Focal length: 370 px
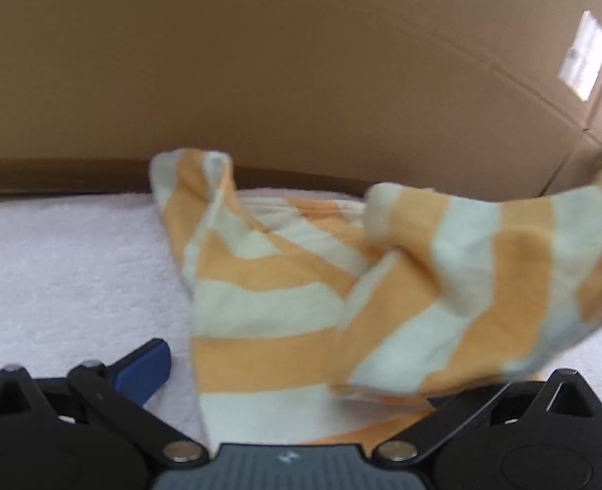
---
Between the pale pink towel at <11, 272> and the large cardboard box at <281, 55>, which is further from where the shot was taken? the large cardboard box
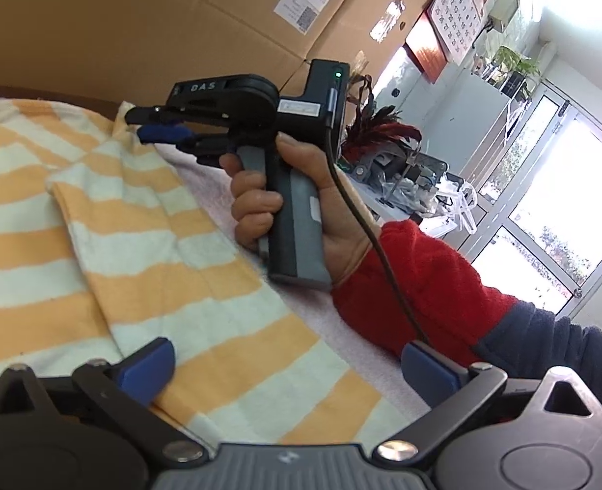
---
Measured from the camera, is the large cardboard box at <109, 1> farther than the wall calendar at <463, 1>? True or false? false
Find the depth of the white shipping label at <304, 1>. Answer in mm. ~401 millimeters
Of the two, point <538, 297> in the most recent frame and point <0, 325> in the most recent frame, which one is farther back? point <538, 297> in the most recent frame
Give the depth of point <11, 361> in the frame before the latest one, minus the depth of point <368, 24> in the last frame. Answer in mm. -426 millimeters
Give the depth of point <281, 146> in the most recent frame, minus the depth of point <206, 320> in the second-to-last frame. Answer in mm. 100 millimeters
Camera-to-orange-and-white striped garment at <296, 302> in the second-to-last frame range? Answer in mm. ~173 millimeters
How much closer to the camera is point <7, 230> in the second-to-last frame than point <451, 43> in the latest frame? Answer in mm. 687 millimeters
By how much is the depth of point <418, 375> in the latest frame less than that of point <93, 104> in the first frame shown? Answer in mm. 71 millimeters
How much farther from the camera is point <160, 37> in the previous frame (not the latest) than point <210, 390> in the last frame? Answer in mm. 43 millimeters
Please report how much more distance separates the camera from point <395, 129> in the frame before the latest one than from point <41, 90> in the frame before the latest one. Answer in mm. ~108 millimeters
